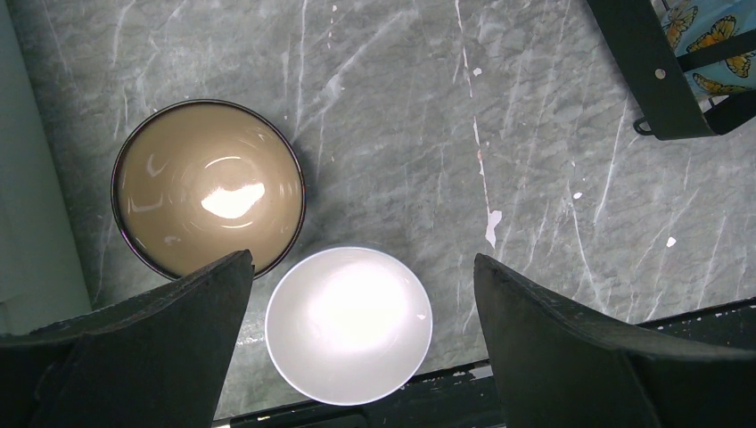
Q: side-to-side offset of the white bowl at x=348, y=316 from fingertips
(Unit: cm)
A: Best guess: 1.8 cm to the left.
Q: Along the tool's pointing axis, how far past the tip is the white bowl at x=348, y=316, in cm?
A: Still 5.7 cm.
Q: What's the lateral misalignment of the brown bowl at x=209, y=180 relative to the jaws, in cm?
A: Just about 12.4 cm to the left.
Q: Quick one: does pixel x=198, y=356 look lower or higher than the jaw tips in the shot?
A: In the shot, pixel x=198, y=356 appears lower than the jaw tips.
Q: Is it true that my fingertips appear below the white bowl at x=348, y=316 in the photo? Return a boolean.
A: False.
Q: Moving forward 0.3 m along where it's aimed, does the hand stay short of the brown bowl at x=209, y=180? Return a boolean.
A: false
